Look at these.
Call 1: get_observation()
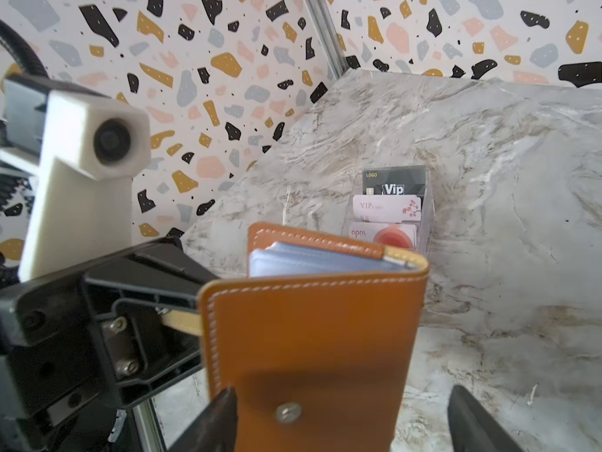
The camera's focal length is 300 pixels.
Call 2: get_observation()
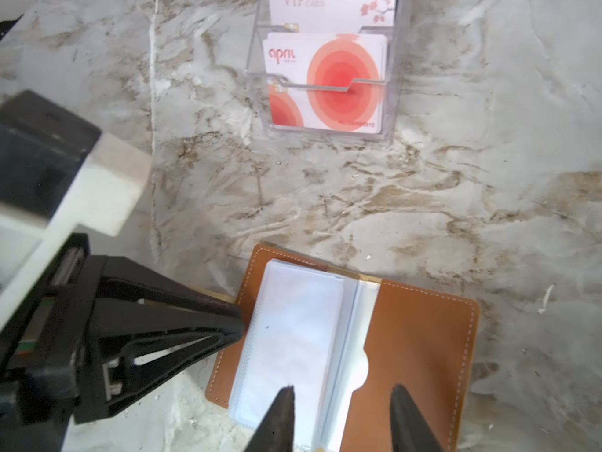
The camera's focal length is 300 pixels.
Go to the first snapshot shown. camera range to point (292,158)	24.7 inches
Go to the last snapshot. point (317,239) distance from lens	8.5 inches
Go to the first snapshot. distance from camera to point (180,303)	5.7 inches
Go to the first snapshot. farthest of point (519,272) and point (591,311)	Point (519,272)
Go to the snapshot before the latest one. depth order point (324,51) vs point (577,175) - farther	Point (324,51)
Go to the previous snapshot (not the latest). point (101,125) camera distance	5.7 inches
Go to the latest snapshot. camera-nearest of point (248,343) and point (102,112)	Point (248,343)
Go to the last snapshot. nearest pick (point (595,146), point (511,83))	Point (595,146)
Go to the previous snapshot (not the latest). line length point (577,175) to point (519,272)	5.6 inches
